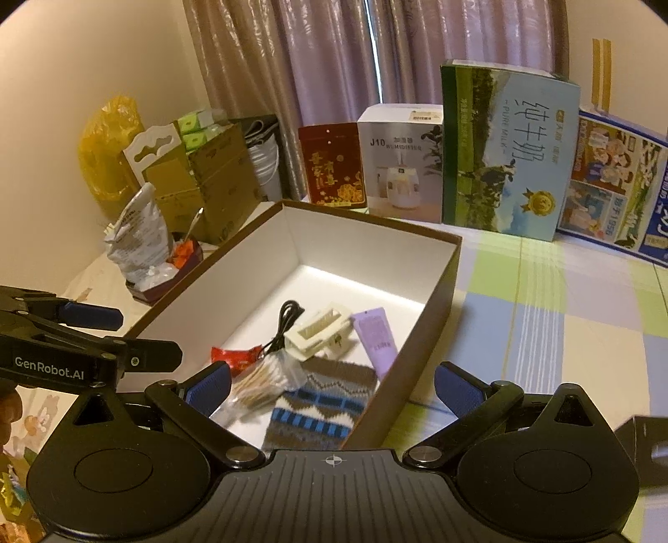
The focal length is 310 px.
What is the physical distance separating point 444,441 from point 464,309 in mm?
343

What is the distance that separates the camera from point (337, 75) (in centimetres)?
120.2

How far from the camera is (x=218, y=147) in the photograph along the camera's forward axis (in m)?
1.047

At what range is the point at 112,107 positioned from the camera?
97.2cm

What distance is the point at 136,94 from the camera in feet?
3.758

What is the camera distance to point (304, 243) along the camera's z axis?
442 millimetres

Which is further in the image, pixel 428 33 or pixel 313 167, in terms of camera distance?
pixel 428 33

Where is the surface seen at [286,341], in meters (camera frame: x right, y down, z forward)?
(-0.053, 0.058, 0.339)

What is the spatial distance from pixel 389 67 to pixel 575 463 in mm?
1384

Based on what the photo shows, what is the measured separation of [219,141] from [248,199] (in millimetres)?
312

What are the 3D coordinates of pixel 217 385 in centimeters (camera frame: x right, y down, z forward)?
(-4.6, 3.8, 11.1)

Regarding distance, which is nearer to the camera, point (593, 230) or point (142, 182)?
point (593, 230)

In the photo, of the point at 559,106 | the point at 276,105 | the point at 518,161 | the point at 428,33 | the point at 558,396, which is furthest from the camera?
the point at 276,105

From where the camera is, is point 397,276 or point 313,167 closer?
point 397,276

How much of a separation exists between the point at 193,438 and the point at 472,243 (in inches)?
19.03

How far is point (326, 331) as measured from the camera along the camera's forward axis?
1.120ft

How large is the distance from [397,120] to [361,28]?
0.991m

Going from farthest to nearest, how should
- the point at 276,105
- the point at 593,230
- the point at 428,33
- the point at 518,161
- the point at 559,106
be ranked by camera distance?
the point at 276,105
the point at 428,33
the point at 593,230
the point at 518,161
the point at 559,106

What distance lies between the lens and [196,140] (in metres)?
1.150

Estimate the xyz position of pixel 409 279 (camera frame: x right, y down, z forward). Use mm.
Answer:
(90, -11, 371)

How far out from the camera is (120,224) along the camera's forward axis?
0.853 metres

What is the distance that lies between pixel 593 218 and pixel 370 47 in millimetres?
1124

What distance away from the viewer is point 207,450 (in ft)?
0.189
